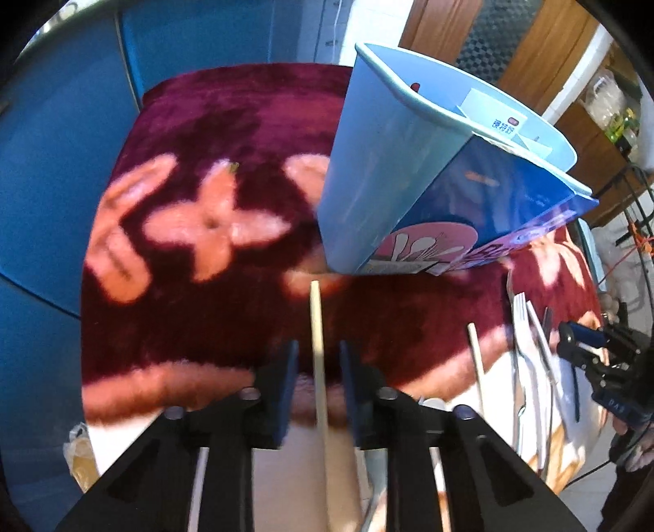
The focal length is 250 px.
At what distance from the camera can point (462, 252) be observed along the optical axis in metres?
0.12

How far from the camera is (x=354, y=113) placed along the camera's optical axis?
0.09 meters

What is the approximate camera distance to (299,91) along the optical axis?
22.4 cm

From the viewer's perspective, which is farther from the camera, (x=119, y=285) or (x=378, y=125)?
(x=119, y=285)

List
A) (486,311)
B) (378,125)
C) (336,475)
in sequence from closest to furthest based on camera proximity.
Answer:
1. (378,125)
2. (336,475)
3. (486,311)

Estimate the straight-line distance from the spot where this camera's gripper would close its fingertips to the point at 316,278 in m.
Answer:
0.04

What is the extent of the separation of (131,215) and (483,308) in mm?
268

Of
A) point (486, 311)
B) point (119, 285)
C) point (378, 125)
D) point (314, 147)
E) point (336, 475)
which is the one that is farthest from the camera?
point (314, 147)

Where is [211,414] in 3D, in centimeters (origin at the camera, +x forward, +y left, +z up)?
(6.6, 3.5, -4.3)

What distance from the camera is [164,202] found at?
151mm

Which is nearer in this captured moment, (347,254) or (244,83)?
(347,254)

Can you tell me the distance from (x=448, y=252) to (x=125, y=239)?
8.32 inches

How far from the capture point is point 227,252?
15.6 centimetres

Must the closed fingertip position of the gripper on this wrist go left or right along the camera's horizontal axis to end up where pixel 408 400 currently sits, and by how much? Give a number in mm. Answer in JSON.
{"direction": "right", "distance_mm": 29}

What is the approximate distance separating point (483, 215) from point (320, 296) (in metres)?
0.09

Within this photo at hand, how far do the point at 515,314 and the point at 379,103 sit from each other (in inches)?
7.04

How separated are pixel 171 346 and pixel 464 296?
0.620 feet

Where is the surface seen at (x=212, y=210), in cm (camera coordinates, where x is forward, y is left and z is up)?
(15.7, 7.5, 4.8)

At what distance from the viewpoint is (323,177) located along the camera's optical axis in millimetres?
177

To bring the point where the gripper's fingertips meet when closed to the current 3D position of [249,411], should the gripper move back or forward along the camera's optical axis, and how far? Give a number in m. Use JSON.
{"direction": "back", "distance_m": 0.061}

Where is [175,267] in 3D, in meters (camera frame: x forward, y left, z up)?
(0.147, 0.096, 0.008)

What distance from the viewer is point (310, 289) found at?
0.14 meters

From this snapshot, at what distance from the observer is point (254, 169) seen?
0.561 ft

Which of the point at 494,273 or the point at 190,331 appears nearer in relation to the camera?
the point at 190,331

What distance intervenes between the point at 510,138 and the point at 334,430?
212 millimetres

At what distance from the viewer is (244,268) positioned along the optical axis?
0.15m

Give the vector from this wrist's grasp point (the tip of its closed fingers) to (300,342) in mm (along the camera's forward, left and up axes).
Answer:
(0, 11, 2)
